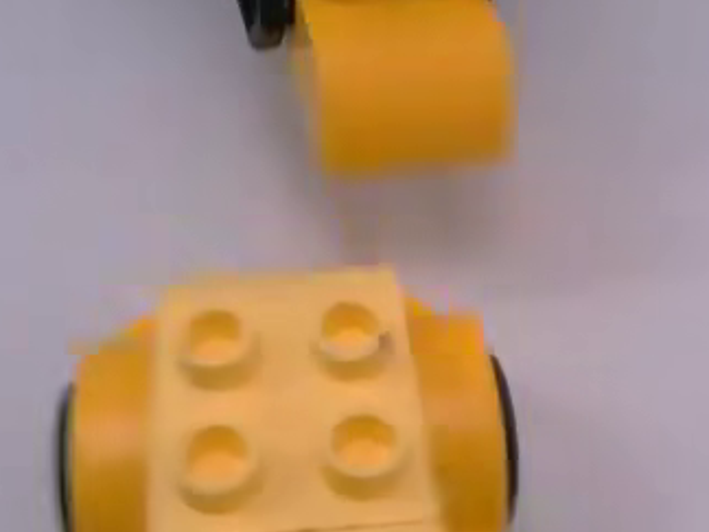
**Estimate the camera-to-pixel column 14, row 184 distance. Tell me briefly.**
Seen from the camera, pixel column 14, row 184 lies at a depth of 183 millimetres.

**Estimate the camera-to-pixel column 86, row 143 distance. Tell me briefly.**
Seen from the camera, pixel column 86, row 143 lies at a depth of 192 millimetres.

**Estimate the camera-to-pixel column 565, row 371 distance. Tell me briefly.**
Seen from the camera, pixel column 565, row 371 lies at a depth of 152 millimetres.

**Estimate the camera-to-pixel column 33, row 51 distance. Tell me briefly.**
Seen from the camera, pixel column 33, row 51 lies at a depth of 215 millimetres.

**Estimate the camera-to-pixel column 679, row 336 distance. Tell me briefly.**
Seen from the camera, pixel column 679, row 336 lies at a depth of 158 millimetres.

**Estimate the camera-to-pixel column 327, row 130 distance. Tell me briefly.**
Seen from the camera, pixel column 327, row 130 lies at a depth of 137 millimetres.

